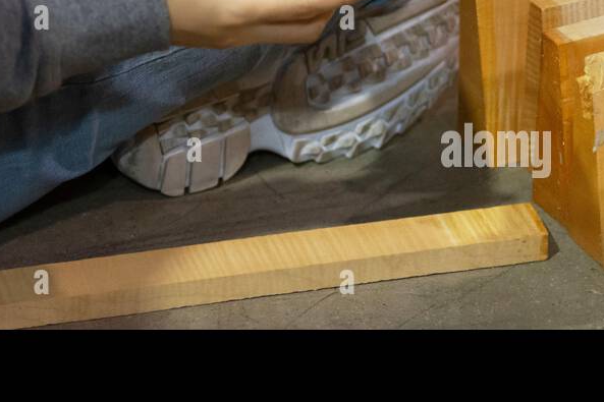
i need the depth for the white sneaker The camera depth at the white sneaker is 1.61 m.
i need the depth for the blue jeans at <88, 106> The camera depth at the blue jeans at <88, 106> is 1.53 m.
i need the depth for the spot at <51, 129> The camera depth at the spot at <51, 129> is 1.53 m.
